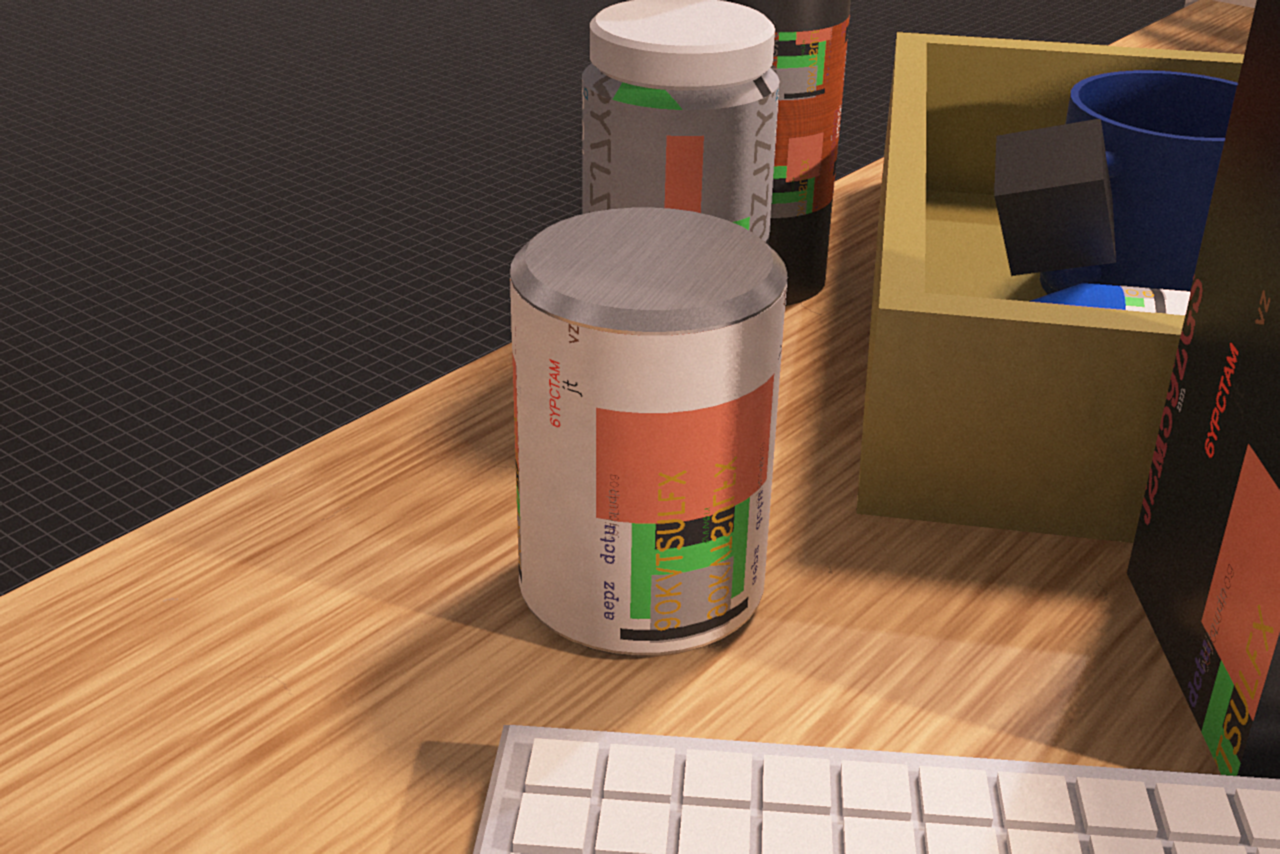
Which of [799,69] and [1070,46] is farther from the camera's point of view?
[1070,46]

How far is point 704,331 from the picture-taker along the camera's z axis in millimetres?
373

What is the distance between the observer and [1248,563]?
0.375 metres

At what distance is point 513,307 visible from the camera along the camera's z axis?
397 mm

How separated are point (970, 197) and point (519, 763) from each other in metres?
0.446

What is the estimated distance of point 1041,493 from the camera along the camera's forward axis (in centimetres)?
47.7

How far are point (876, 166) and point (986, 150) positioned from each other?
6.7cm

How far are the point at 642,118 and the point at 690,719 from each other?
0.669ft

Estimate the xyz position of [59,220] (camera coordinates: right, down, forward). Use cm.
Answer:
(-85.0, -30.2, 219.5)

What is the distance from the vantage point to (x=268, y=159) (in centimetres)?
242.2

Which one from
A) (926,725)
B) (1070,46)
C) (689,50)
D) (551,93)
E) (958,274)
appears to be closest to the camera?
(926,725)

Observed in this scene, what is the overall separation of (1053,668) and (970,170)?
35.6cm

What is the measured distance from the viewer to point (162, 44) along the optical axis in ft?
9.672

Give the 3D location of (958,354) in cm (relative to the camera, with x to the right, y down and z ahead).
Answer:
(9.7, -2.2, 45.8)

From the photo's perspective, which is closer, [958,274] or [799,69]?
[799,69]

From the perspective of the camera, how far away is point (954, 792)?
360 mm

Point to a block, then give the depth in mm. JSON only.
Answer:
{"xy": [1054, 198], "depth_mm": 519}

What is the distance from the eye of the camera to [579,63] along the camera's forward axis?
2.890 metres
